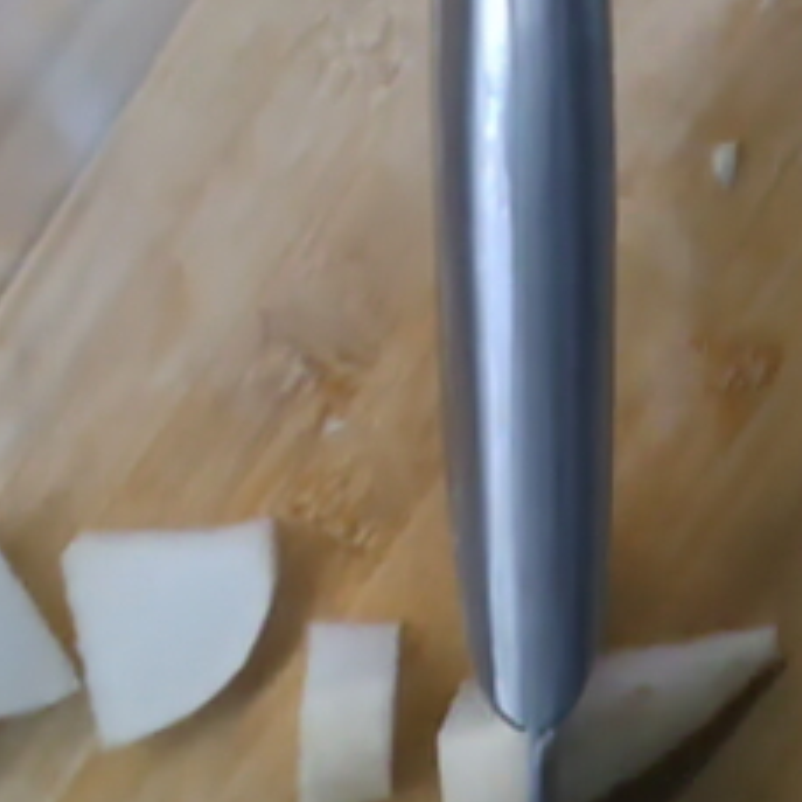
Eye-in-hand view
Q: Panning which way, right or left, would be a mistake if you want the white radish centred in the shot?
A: right
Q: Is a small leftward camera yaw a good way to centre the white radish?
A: yes
